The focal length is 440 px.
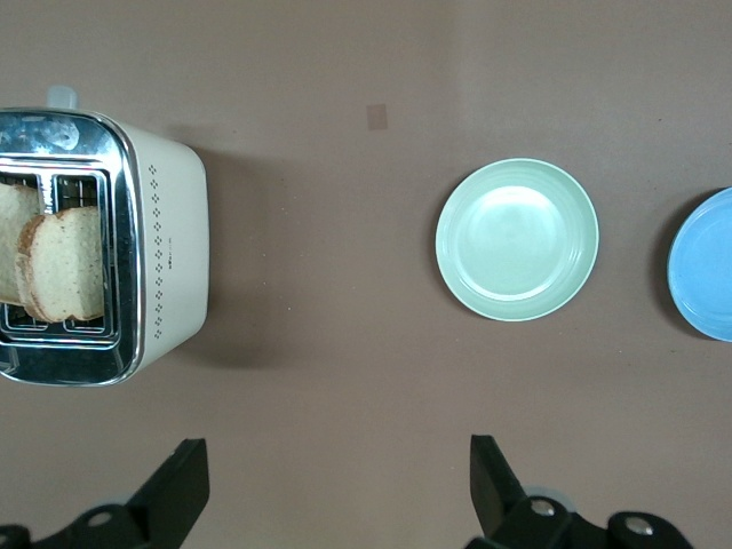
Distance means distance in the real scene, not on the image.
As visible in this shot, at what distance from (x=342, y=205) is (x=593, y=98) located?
33.3cm

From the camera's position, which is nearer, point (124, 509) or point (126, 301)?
point (124, 509)

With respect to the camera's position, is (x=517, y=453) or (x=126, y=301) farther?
(x=517, y=453)

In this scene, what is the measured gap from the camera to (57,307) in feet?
1.235

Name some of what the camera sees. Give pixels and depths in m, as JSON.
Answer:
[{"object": "toaster", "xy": [159, 269], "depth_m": 0.425}]

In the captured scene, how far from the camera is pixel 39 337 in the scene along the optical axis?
15.80 inches

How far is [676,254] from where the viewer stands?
1.798 ft

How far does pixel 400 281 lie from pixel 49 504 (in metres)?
0.592

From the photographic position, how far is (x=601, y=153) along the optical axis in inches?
21.51

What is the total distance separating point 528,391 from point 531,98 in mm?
375

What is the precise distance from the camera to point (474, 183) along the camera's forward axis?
537 millimetres

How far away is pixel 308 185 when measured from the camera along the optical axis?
0.557 meters

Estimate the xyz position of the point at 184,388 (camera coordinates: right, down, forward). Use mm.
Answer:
(-251, 148, 598)

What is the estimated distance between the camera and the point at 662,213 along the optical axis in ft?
1.822

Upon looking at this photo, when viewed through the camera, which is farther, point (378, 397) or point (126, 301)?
point (378, 397)

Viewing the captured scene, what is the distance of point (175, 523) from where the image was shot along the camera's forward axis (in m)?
0.125

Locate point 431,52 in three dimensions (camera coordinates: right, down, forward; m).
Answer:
(0.075, -0.274, 0.531)

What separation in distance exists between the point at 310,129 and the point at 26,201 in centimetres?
30.3
